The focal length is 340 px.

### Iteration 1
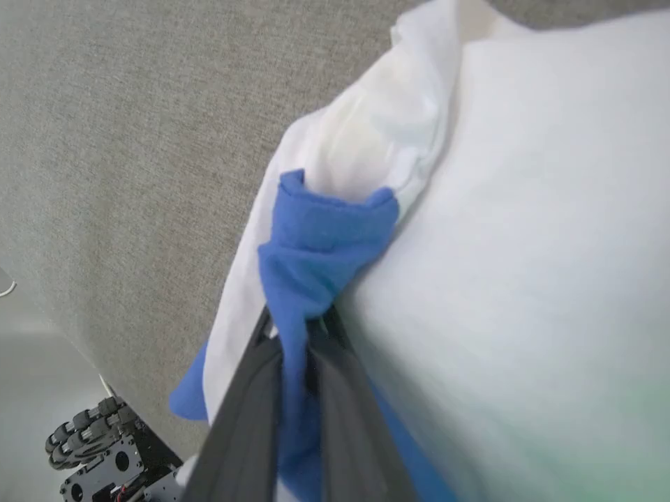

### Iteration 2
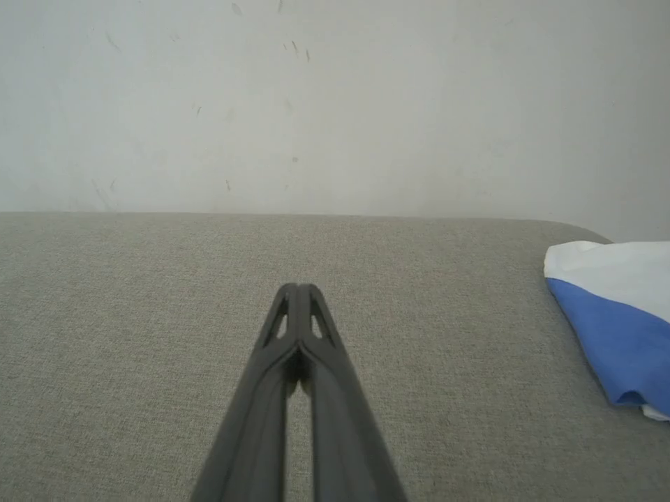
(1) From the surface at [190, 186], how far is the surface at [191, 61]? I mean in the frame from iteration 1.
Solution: Roughly 2.4 inches.
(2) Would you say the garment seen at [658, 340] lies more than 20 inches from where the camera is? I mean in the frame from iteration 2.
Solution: No.
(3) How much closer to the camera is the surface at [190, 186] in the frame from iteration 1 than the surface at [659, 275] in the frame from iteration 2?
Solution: 5.8 inches.
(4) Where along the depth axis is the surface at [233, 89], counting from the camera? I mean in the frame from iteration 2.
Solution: Roughly 19.9 inches.
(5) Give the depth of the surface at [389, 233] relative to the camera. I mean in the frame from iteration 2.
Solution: Roughly 16.8 inches.
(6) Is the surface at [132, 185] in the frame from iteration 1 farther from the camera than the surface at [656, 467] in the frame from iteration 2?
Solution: No.
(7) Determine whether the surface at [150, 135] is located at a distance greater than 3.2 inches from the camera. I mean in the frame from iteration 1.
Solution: Yes.
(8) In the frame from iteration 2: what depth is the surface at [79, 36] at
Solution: Roughly 18.3 inches.
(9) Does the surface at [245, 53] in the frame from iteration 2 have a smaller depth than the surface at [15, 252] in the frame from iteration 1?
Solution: No.
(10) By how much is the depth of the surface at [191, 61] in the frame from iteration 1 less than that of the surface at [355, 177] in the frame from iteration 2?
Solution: 16.7 inches.
